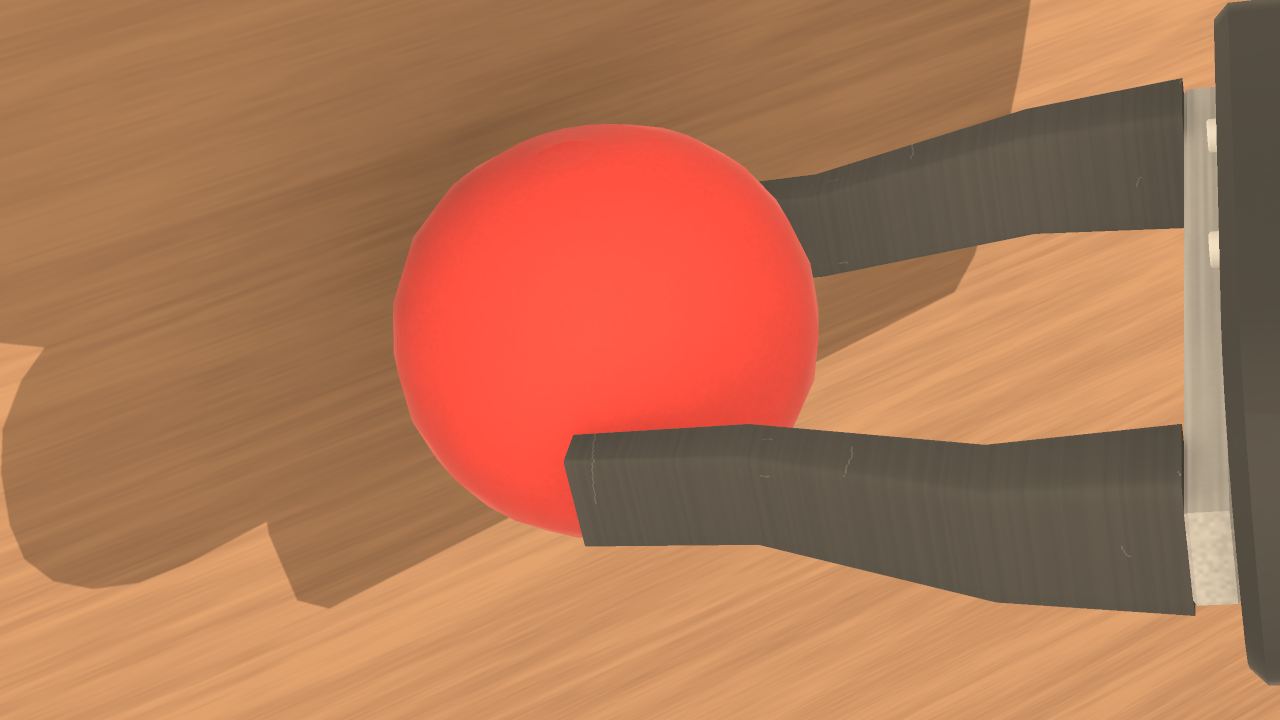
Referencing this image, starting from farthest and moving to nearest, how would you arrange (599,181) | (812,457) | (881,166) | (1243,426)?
(881,166) > (599,181) > (812,457) > (1243,426)

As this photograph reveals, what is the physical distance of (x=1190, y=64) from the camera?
498mm

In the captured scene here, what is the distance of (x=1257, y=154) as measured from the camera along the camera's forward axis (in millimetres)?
334

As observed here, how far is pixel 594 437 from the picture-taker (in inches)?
13.44

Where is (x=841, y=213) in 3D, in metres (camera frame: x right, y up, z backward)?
(0.033, 0.024, -0.393)

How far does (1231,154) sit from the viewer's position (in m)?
0.336

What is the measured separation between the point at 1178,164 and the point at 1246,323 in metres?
0.094

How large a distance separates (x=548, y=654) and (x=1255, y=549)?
0.198 meters

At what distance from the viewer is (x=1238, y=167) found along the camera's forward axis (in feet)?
1.088

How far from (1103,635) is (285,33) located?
0.306m

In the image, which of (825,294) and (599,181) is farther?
(825,294)

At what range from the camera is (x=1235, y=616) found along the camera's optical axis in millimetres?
625

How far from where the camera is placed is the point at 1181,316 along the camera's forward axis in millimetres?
542

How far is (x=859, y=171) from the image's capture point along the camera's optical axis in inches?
15.55

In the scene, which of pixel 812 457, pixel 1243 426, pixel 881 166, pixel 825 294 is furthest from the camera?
pixel 825 294

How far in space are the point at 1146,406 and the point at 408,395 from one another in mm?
240

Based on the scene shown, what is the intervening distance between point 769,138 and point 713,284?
0.093 meters

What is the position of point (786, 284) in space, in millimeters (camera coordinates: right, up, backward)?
(21, 11, -355)

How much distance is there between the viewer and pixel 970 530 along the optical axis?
1.025ft

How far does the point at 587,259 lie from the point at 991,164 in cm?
8.3

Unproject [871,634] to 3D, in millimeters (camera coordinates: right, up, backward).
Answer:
(50, -60, -528)

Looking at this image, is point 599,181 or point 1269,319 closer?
point 1269,319
